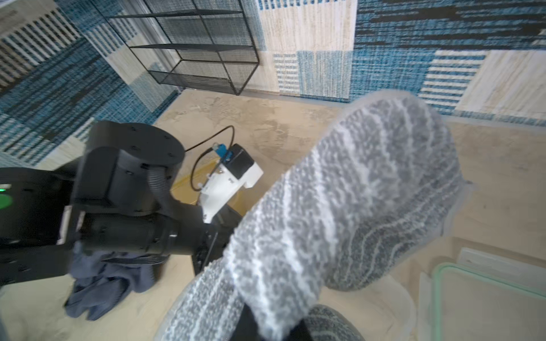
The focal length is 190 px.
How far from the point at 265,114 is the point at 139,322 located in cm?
48.5

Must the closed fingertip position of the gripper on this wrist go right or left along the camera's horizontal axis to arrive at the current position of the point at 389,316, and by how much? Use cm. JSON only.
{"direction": "right", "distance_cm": 15.6}

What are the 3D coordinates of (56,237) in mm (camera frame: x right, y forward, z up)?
(-172, 155, -52)

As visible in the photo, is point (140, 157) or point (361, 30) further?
point (361, 30)

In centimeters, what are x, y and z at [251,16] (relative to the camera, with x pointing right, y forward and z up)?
(-4.5, 45.6, 33.8)

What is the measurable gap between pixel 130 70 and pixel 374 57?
0.720 m

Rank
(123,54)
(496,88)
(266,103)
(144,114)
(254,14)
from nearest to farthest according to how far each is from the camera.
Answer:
1. (496,88)
2. (254,14)
3. (266,103)
4. (123,54)
5. (144,114)

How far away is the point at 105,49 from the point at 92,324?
2.135 feet

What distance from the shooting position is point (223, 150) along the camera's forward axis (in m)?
0.234

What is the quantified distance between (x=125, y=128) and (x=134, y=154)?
0.097 ft

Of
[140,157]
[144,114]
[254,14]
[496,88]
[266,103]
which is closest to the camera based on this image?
[140,157]

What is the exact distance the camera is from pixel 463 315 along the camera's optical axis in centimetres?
23.5

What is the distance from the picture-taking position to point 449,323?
23.4 cm

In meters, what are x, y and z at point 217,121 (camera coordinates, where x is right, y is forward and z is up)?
(-0.158, 0.573, 0.132)

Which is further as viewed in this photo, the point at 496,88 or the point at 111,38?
the point at 111,38

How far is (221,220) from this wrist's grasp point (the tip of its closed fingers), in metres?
0.150

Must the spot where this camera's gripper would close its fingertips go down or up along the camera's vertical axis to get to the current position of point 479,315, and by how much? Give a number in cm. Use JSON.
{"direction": "down", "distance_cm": 11.5}

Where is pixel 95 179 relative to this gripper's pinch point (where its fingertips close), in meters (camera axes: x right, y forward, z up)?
(-0.138, 0.055, 0.043)

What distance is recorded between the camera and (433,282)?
0.845 ft

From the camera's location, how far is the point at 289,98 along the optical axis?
1.794 feet

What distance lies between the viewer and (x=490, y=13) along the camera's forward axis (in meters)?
0.282

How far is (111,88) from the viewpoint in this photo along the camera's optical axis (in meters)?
0.600

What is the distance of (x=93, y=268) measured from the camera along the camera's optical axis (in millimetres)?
351

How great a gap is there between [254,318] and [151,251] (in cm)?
18.4

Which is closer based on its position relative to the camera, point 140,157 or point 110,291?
point 140,157

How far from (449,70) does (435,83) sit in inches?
1.12

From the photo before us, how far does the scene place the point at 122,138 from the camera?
15.2cm
